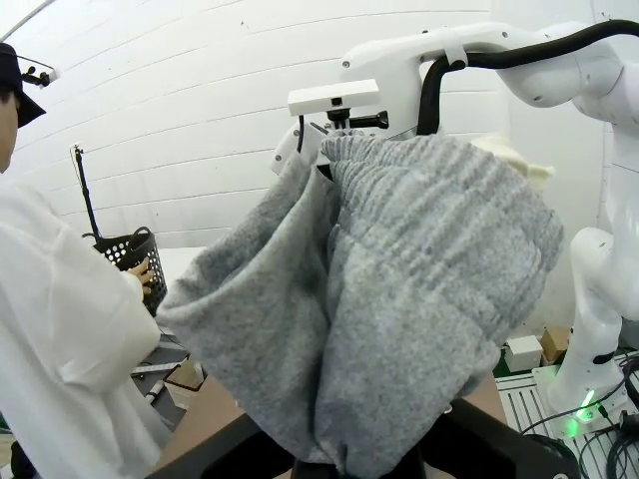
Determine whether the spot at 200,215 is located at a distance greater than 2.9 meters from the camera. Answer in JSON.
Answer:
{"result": false}
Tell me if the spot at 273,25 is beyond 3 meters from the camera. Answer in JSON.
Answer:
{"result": false}
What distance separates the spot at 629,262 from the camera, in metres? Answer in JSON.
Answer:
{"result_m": 0.42}
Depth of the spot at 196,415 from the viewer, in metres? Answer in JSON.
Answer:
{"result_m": 0.60}
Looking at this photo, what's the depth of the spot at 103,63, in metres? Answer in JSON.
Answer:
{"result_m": 1.64}
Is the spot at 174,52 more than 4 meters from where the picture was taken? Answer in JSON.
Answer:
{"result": false}
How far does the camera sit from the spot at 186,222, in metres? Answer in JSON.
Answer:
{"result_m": 1.87}
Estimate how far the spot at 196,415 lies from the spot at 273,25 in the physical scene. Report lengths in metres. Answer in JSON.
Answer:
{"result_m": 1.64}
